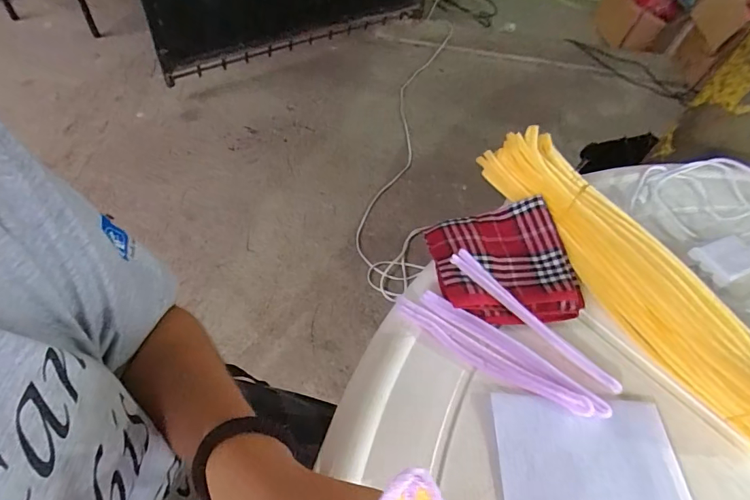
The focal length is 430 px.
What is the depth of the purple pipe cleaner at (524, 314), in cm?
31.8
